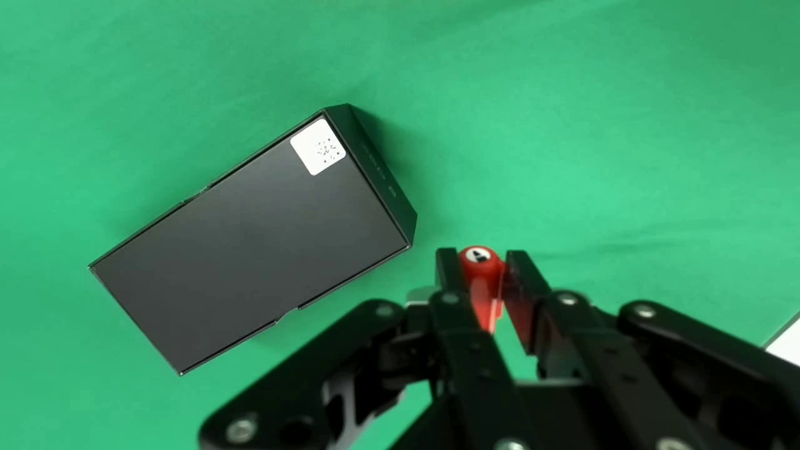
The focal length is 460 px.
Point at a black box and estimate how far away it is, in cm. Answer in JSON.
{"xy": [301, 219], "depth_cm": 28.8}
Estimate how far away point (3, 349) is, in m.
0.427
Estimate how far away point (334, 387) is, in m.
0.096
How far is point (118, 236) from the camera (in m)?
0.385
